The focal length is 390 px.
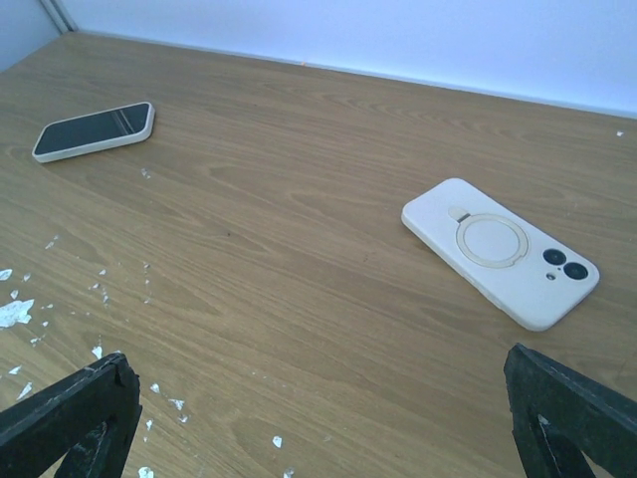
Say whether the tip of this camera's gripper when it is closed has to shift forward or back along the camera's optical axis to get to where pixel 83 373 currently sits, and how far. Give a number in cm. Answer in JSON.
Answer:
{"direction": "back", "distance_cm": 1.7}

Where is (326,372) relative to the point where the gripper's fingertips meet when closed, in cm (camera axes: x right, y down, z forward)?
(0.5, 6.4, 19.0)

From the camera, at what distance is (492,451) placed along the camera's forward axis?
242mm

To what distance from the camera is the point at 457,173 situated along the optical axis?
0.388 meters

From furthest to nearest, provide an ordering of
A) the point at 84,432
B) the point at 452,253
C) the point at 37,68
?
the point at 37,68, the point at 452,253, the point at 84,432

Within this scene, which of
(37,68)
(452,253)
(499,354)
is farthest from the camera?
(37,68)

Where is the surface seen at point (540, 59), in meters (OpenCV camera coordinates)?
(0.250, -0.205, 0.436)

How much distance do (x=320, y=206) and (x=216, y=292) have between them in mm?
129

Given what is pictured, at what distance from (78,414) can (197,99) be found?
534 millimetres

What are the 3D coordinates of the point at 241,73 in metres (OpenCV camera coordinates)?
(-0.115, -0.243, 0.564)

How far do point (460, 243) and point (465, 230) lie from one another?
0.048 feet

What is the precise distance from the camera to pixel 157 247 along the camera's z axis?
0.382 m

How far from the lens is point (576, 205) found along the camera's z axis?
0.347 m

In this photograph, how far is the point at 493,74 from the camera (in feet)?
1.548

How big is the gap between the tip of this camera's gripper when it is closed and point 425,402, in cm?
19.9

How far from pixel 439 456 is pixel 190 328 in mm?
209

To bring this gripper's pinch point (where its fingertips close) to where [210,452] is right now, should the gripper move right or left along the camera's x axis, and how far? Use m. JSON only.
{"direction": "left", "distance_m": 0.075}

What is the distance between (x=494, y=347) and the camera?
0.281 m

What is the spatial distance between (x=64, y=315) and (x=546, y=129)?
0.510 m

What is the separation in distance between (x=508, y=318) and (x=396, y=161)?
0.194 m

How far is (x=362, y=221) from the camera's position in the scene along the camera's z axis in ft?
1.206

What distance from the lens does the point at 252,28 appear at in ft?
1.925

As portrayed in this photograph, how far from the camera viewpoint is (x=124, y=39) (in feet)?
2.281

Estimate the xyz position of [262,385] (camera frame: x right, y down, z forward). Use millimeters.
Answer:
(-43, 107, 286)

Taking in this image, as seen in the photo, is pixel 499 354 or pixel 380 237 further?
pixel 380 237

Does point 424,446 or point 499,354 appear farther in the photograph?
point 499,354

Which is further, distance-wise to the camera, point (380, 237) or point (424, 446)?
point (380, 237)
